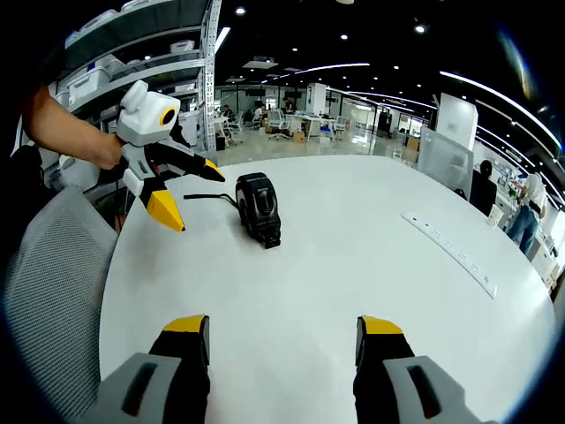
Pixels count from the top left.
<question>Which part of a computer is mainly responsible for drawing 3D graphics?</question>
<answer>The graphics processor (GPU)</answer>
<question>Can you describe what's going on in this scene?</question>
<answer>A white table stands in a large office with a dark ceiling and bright strip lights. A dark object with a strap and a long white strip lie on the table, and an arm at the left holds a white and black gripper with yellow tips. Shelves and a few people can be seen in the background.</answer>
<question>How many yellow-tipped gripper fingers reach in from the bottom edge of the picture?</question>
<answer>Two yellow-tipped gripper fingers reach in from the bottom edge.</answer>
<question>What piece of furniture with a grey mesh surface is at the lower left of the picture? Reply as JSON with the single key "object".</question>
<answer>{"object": "chair"}</answer>
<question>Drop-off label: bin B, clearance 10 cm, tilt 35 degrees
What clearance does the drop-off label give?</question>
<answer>The label gives a clearance of 10 cm.</answer>
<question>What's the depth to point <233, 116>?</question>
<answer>Roughly 4459 mm from the viewpoint.</answer>
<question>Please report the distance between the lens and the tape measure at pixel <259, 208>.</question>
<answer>It's roughly 247 mm from the lens.</answer>
